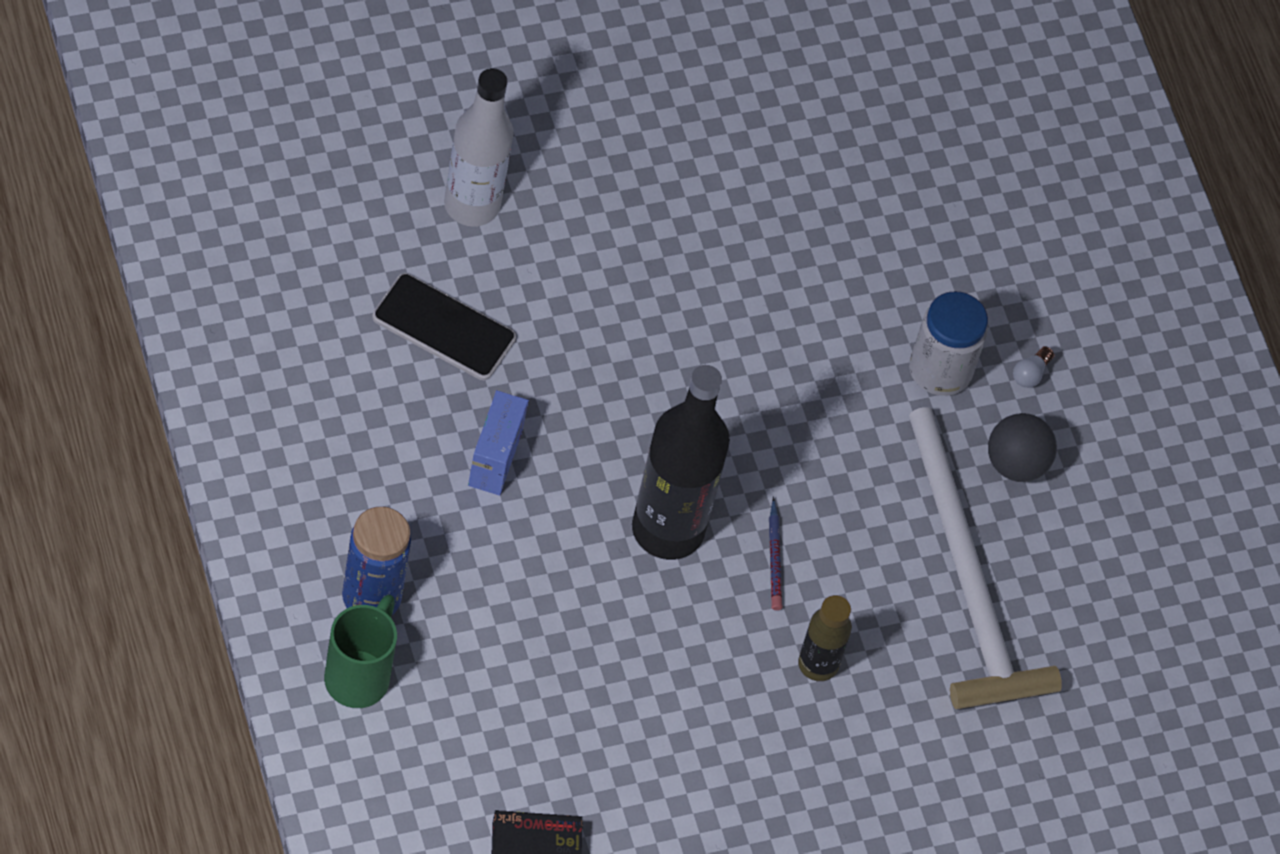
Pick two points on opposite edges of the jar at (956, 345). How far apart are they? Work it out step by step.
Real size ≈ 6.8 cm
Edges: (918, 333), (980, 353)
Size in pixels = √((980 - 918)² + (353 - 333)²) = 65 px
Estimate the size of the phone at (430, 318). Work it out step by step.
Real size ≈ 14.2 cm
Edges: (385, 294), (503, 358)
Size in pixels = √((503 - 385)² + (358 - 294)²) = 134 px
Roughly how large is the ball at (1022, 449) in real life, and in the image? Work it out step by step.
Real size ≈ 7.0 cm
Edges: (1022, 413), (1022, 481)
Size in pixels = 481 - 413 = 68 px
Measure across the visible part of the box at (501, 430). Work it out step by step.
Real size ≈ 10.0 cm
Edges: (481, 489), (514, 396)
Size in pixels = √((514 - 481)² + (489 - 396)²) = 99 px
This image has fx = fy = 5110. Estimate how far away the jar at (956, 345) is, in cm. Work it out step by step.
Distance = focal length × real size / size in pixels = 5110 × 6.8 / 65 = 534.6 cm
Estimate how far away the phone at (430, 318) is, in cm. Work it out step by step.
Distance = focal length × real size / size in pixels = 5110 × 14.2 / 134 = 541.5 cm
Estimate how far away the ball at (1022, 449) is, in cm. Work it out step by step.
Distance = focal length × real size / size in pixels = 5110 × 7.0 / 68 = 526.0 cm
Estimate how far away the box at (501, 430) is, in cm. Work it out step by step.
Distance = focal length × real size / size in pixels = 5110 × 10.0 / 99 = 516.2 cm
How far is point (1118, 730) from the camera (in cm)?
516.5
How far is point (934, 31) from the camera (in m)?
5.570
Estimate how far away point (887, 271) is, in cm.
540.8
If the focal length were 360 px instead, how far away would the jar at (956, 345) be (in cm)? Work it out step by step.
Distance = focal length × real size / size in pixels = 360 × 6.8 / 65 = 37.7 cm
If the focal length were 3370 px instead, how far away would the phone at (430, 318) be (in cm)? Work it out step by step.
Distance = focal length × real size / size in pixels = 3370 × 14.2 / 134 = 357.1 cm
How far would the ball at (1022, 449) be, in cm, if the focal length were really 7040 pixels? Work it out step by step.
Distance = focal length × real size / size in pixels = 7040 × 7.0 / 68 = 724.7 cm
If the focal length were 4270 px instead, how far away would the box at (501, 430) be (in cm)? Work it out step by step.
Distance = focal length × real size / size in pixels = 4270 × 10.0 / 99 = 431.3 cm
